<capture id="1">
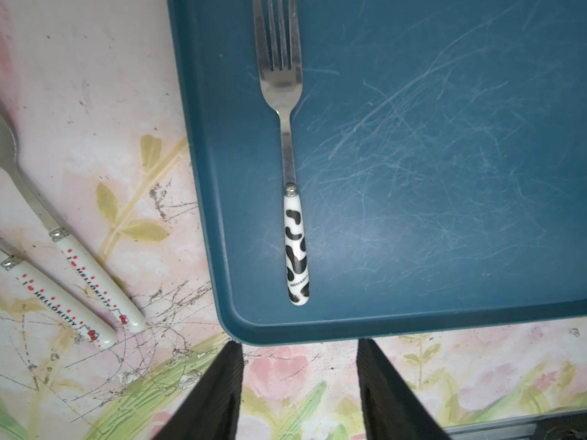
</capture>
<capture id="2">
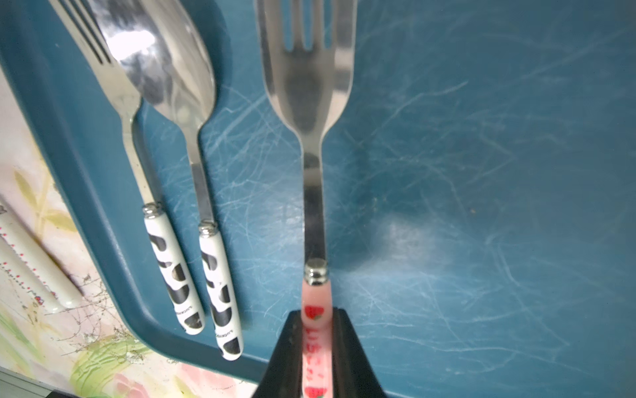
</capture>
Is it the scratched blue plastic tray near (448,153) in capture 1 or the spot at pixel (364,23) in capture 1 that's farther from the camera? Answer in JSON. {"value": "scratched blue plastic tray near (448,153) in capture 1"}
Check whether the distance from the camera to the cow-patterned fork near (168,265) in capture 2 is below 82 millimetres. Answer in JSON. {"value": false}
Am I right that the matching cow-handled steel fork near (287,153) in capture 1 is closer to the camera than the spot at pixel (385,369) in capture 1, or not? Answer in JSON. {"value": false}
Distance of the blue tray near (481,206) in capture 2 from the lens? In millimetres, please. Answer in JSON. {"value_mm": 90}
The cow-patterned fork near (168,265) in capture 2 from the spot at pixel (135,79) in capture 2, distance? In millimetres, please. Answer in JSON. {"value_mm": 91}
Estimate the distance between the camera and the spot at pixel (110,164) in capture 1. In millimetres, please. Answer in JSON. {"value_mm": 155}
